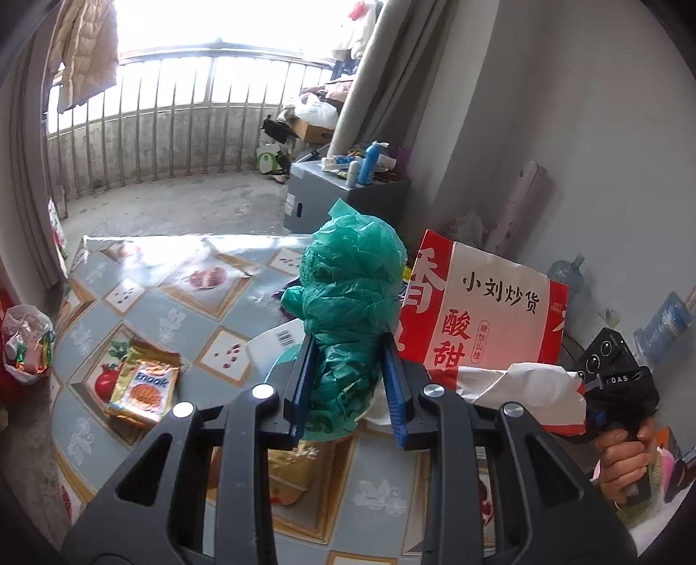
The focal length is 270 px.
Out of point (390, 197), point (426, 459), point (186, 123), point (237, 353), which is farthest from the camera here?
point (186, 123)

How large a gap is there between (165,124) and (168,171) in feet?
1.283

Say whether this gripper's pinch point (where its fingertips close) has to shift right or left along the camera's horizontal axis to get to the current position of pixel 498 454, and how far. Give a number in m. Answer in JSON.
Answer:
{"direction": "right", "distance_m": 0.045}

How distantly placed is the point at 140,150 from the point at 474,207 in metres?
2.489

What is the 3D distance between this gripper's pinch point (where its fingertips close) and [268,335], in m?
0.193

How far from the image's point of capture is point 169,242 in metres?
0.420

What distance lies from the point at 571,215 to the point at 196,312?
182.5 centimetres

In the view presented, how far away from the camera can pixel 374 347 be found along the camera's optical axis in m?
0.111

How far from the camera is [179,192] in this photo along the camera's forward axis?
4.997 ft

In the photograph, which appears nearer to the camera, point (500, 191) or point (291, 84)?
point (500, 191)

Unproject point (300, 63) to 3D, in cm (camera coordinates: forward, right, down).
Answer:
(162.9, -39.8, -172.7)

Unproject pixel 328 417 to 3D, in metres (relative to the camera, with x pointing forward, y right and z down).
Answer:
(0.095, -0.009, 0.056)

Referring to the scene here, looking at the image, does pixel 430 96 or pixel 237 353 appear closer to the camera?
pixel 237 353

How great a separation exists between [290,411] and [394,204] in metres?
1.406

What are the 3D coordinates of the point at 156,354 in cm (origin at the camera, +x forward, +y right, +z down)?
(24.8, -23.1, 9.3)

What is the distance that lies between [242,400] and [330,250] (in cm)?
7.2

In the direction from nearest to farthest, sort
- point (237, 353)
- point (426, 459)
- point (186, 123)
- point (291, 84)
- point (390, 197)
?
point (426, 459) < point (237, 353) < point (390, 197) < point (186, 123) < point (291, 84)

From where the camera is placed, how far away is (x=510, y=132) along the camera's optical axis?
1324mm

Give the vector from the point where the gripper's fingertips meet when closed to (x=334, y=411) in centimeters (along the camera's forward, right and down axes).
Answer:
(-3.5, -0.6, 1.8)

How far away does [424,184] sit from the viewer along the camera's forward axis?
1410mm

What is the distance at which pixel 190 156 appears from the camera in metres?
1.691

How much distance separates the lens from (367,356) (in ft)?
0.351

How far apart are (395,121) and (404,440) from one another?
160.6 cm

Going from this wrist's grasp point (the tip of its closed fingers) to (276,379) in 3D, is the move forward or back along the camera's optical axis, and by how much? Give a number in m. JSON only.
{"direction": "back", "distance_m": 0.043}

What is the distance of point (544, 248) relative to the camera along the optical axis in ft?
4.521

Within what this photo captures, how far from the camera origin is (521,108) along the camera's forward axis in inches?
47.49

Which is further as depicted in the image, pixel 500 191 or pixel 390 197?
pixel 500 191
